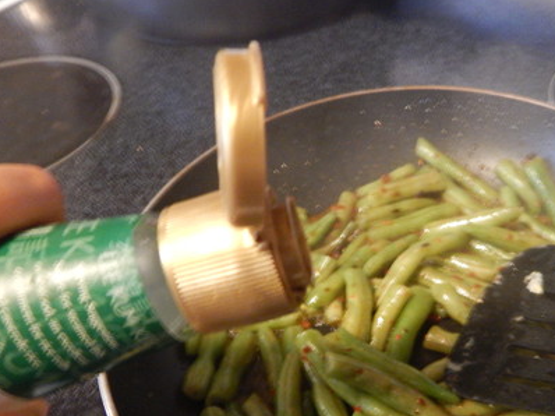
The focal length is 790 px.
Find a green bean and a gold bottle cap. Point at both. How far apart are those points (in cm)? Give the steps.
Green bean: at (388, 366), depth ≈ 34.7 cm
Gold bottle cap: at (236, 218), depth ≈ 20.3 cm
Offset in the image plane ≈ 6.4 cm
Depth offset = 34.7 − 20.3 = 14.4 cm
Total distance = √(offset in the image plane² + depth offset²) = √(6.4² + 14.4²) = 15.8 cm
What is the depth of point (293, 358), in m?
0.358
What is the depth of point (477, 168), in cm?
44.5
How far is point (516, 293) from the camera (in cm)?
34.0
